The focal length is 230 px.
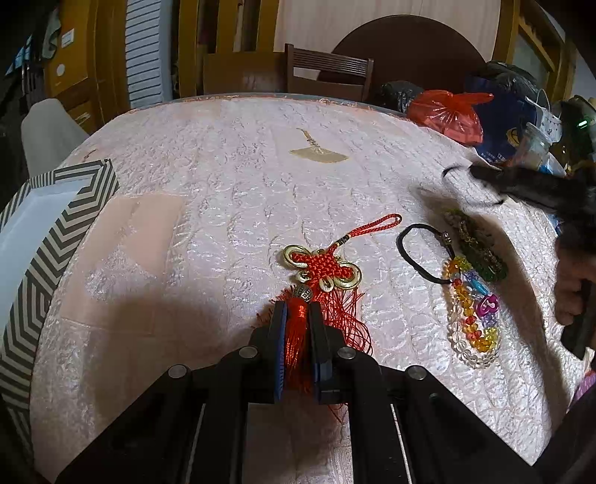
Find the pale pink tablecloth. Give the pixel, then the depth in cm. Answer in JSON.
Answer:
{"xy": [231, 194], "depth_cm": 19.4}

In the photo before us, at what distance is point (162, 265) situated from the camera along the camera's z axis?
137 mm

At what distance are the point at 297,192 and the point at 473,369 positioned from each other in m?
0.207

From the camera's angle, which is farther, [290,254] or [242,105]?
[242,105]

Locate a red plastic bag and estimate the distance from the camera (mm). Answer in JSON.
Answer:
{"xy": [445, 114], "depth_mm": 437}

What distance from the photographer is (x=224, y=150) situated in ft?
0.821

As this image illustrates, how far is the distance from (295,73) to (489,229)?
39.15 inches

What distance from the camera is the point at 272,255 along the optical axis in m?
0.155

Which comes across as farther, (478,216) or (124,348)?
(478,216)

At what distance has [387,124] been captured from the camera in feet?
1.370

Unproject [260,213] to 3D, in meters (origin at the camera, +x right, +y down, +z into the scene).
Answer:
(-0.030, -0.029, 0.181)

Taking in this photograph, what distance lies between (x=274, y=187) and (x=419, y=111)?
544 mm

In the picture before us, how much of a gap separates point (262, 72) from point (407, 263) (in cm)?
98.3

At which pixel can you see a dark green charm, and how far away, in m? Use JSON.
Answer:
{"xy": [479, 250], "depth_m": 0.180}

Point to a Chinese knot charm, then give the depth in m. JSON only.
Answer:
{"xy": [323, 268], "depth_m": 0.148}

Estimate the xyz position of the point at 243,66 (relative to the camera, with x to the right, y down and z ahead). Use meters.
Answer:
(-0.230, -0.776, 0.716)

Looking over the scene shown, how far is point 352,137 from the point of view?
32.6 cm

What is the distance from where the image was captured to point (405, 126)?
447 mm

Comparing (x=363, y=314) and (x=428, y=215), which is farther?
(x=428, y=215)

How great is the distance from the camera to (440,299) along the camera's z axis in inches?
5.68

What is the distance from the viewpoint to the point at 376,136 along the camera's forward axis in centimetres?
34.8

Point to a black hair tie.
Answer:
[419,253]
